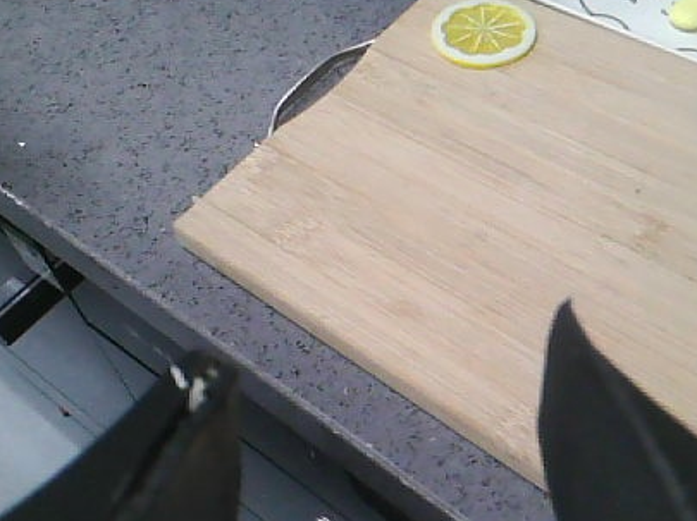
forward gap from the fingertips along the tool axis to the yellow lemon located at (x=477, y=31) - 37.4 centimeters
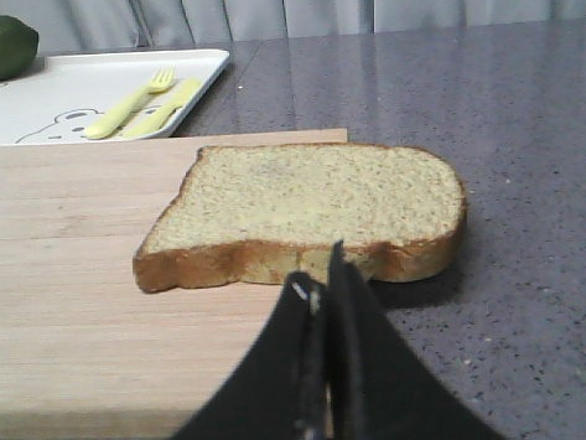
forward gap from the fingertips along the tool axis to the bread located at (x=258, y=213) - 15.1 centimeters
